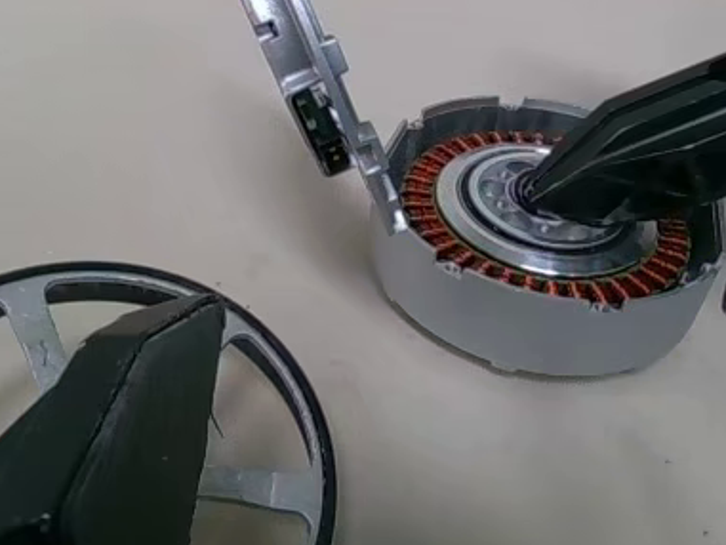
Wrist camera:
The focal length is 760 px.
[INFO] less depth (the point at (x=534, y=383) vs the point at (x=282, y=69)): point at (x=282, y=69)
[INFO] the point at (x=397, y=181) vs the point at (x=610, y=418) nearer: point at (x=610, y=418)
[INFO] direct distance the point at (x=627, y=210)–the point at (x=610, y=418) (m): 0.05
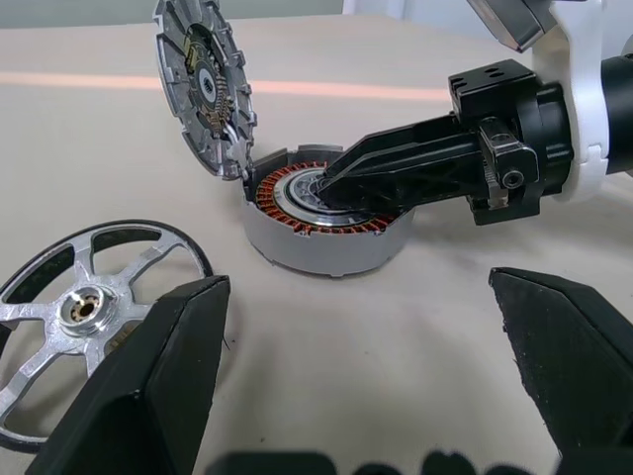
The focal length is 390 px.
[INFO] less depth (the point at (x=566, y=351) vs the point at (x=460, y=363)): point at (x=566, y=351)
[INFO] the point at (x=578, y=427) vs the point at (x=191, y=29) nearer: point at (x=578, y=427)
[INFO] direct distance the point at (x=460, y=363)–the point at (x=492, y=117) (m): 0.10
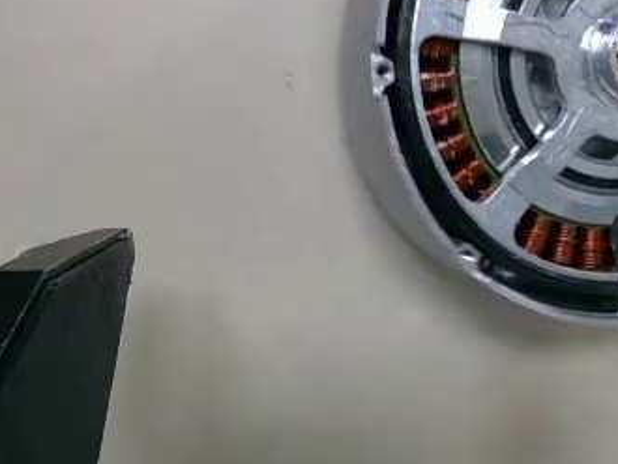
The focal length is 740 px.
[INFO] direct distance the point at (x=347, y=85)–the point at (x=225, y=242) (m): 0.04
